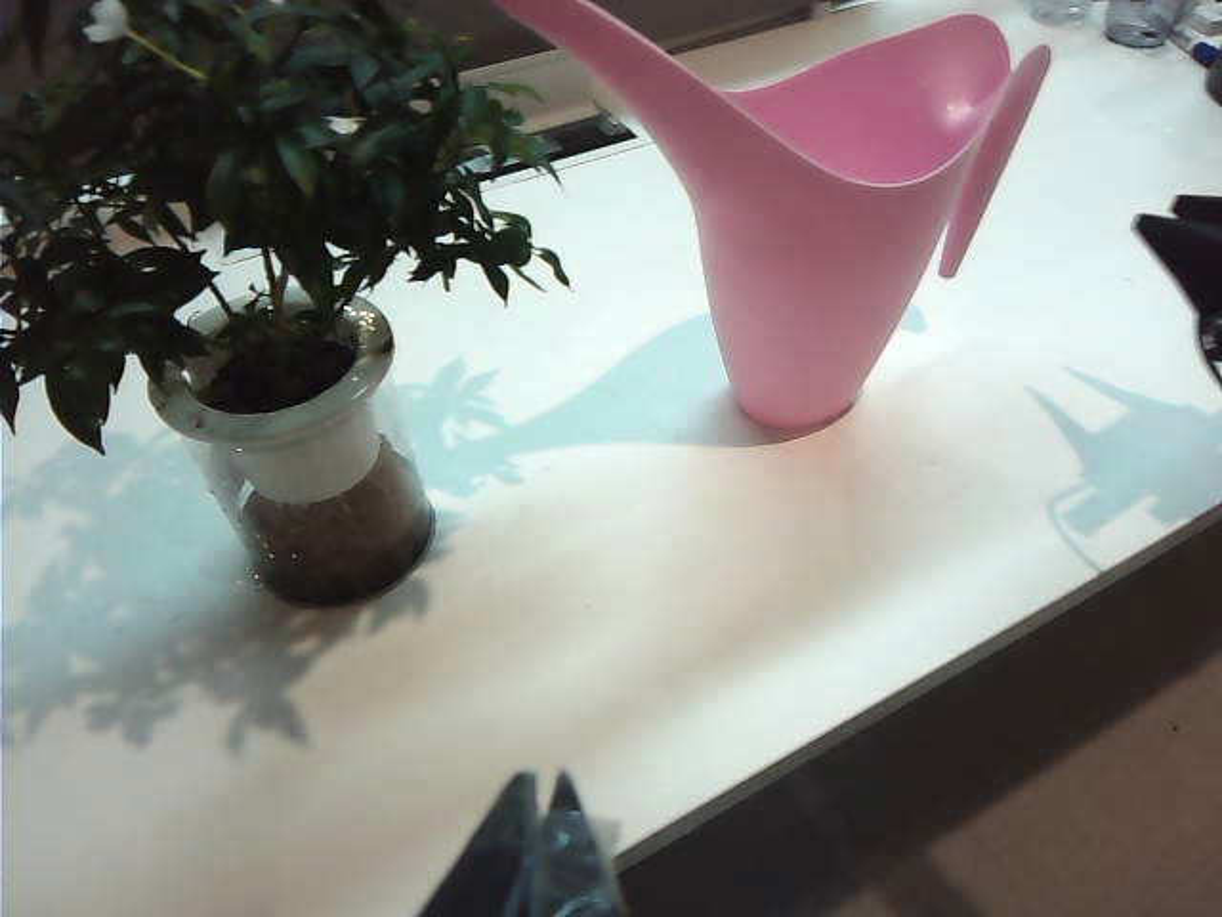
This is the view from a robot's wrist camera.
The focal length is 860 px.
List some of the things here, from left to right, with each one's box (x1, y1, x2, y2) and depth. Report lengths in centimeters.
1. potted green plant: [0, 0, 567, 602], 32.6 cm
2. clear glass: [151, 302, 433, 604], 43.2 cm
3. pink watering can: [496, 0, 1050, 428], 39.8 cm

